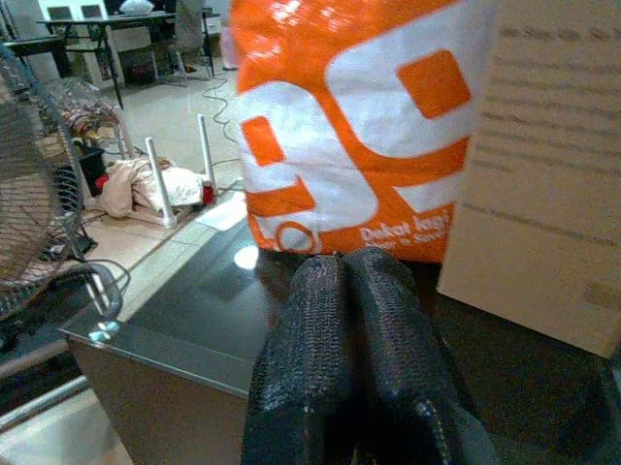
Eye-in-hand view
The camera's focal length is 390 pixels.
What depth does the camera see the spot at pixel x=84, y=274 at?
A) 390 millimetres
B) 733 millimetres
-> B)
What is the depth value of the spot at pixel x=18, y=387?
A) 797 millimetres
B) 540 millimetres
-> B)
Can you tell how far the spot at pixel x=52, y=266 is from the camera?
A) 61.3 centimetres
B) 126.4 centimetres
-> A)
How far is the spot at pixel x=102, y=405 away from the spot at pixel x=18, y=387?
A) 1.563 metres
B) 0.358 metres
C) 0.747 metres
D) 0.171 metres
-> D)
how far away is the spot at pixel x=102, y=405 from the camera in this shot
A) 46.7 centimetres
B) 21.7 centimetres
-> A)
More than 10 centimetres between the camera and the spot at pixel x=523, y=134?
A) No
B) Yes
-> B)
